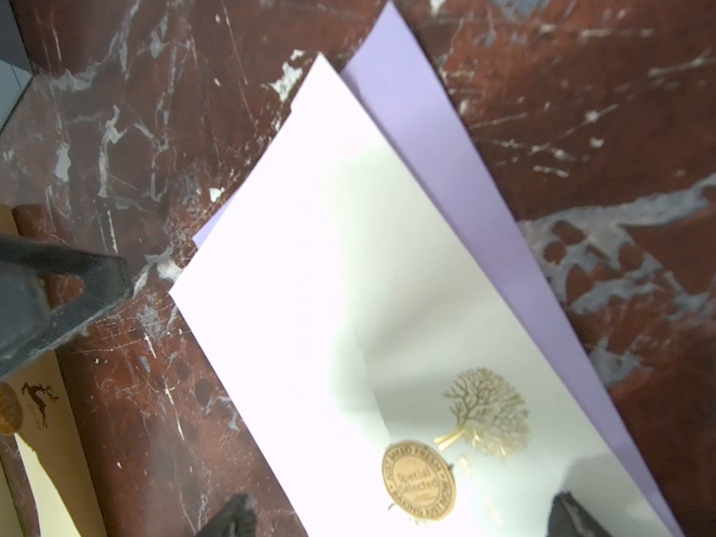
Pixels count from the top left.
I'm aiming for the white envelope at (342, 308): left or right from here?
left
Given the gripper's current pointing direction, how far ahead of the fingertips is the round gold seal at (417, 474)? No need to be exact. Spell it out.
two centimetres
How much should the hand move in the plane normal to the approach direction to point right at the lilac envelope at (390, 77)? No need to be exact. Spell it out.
zero centimetres to the left, then nine centimetres up
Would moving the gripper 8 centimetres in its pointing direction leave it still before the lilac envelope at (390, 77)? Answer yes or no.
no
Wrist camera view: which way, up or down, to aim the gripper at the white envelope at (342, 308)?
up
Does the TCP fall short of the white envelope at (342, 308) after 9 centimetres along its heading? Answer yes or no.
no
